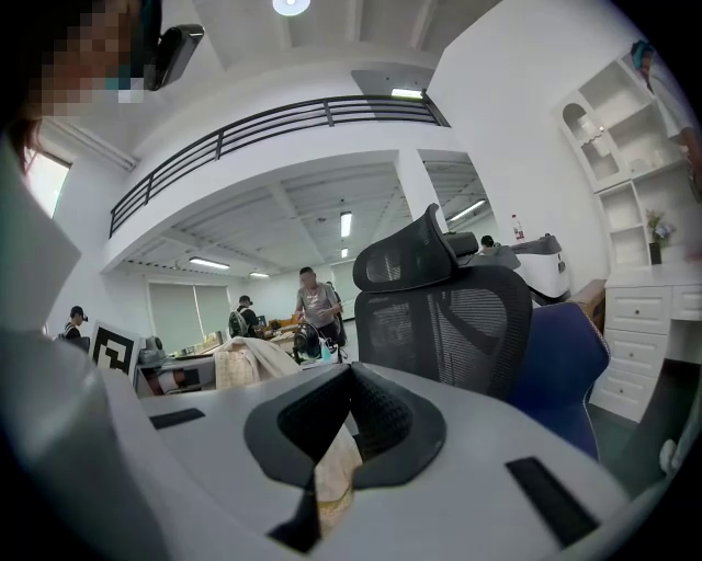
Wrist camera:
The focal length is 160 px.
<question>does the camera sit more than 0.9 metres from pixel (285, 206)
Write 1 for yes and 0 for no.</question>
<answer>1</answer>
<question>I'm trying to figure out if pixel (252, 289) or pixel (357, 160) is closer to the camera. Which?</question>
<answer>pixel (357, 160)</answer>
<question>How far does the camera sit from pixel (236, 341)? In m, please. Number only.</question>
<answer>0.20</answer>
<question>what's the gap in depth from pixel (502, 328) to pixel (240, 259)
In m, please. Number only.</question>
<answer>3.59</answer>
